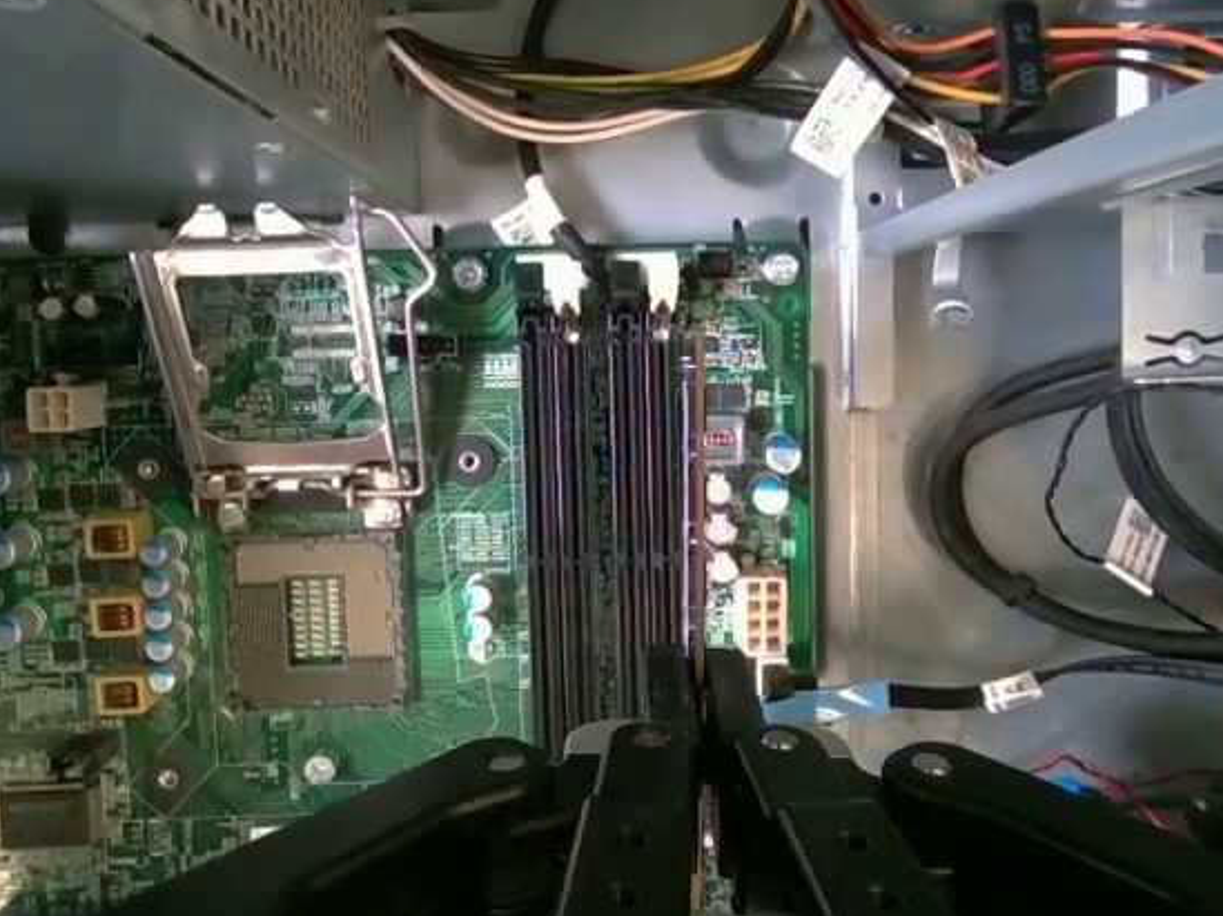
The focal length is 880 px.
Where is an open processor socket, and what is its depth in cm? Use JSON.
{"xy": [319, 614], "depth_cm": 20.8}
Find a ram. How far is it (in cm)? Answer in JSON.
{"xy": [696, 504], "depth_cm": 20.1}
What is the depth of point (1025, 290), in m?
0.222
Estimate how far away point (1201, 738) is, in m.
0.227
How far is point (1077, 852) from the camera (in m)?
0.088
